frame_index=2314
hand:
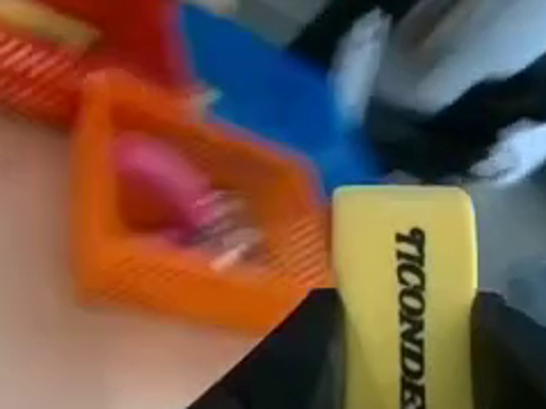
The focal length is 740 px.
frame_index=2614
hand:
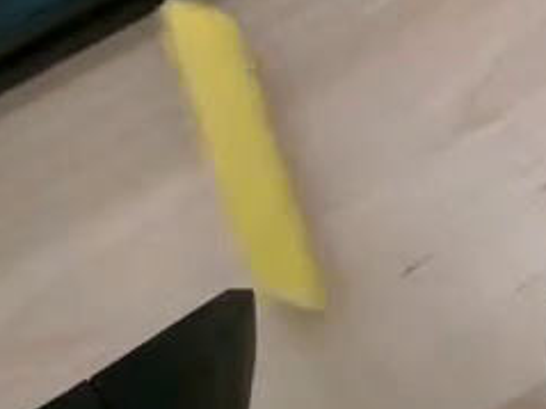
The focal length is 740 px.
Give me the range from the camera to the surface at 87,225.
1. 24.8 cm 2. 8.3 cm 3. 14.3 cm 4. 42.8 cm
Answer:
3
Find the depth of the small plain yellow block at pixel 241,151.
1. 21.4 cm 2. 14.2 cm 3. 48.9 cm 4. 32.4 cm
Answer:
2
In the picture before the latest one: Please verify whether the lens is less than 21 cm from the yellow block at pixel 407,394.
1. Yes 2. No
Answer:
1
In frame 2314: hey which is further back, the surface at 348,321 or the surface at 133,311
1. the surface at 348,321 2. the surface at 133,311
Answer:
2
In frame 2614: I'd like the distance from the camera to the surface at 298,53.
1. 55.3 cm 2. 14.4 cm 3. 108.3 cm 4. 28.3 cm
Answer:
2
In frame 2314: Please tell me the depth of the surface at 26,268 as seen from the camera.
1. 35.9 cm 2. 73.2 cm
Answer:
1
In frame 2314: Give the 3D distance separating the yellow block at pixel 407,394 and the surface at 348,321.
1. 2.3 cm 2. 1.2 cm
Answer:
2
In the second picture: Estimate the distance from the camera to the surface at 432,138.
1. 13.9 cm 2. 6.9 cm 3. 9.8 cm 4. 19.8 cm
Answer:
1
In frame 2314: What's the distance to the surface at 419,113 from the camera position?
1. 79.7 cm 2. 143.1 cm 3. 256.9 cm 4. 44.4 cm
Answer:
1
